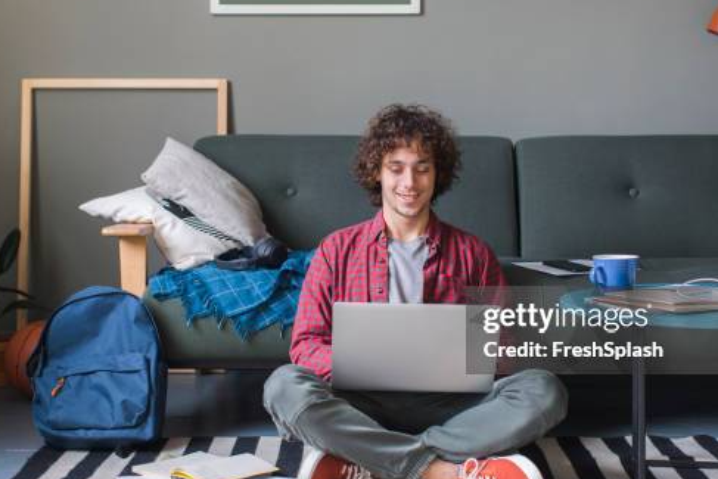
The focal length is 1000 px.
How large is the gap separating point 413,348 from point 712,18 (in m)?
2.03

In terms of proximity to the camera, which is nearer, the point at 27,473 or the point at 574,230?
the point at 27,473

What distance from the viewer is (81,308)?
2581 mm

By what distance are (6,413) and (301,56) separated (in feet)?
5.13

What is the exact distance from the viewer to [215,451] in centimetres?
245

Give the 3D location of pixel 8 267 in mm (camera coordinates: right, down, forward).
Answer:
(-1174, 94, 3390)

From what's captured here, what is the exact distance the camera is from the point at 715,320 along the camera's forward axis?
173 cm

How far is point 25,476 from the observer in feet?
7.40

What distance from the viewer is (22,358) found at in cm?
312

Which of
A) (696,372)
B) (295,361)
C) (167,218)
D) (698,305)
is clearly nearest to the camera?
(698,305)

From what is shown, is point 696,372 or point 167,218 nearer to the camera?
point 167,218

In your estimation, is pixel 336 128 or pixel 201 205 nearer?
pixel 201 205

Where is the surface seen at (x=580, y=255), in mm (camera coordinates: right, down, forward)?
(702, 52, 3167)

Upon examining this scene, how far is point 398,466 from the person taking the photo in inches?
81.0

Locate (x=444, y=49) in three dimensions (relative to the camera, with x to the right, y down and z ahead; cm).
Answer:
(31, -68, 358)

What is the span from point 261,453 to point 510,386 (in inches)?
26.0

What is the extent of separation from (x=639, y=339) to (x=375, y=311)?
51 cm

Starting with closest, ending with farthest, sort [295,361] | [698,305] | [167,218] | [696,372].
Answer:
[698,305] → [295,361] → [167,218] → [696,372]

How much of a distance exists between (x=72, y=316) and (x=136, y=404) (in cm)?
31

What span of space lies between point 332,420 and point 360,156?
0.65 m

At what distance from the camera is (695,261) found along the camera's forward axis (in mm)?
2962

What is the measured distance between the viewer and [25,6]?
141 inches

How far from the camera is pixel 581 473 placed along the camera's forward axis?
7.37ft
